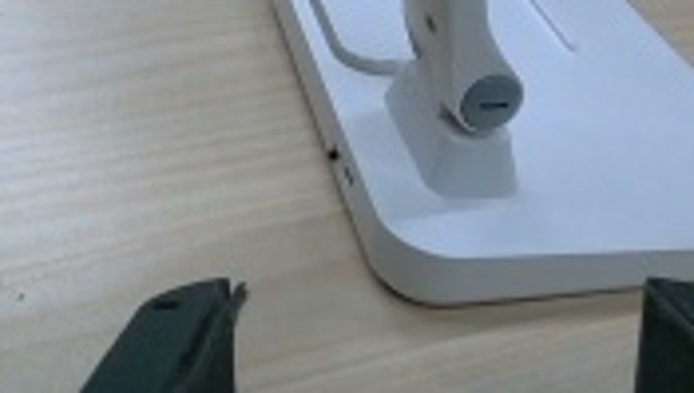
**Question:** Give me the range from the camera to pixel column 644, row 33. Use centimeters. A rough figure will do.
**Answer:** 28

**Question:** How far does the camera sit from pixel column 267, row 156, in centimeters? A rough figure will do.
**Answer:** 23

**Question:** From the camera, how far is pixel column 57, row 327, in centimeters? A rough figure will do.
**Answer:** 17

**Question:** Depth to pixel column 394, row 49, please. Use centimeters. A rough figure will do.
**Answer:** 24

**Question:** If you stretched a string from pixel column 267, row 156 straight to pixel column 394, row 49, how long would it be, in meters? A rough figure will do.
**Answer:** 0.05

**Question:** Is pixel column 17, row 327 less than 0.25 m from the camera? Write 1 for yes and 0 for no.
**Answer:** 1

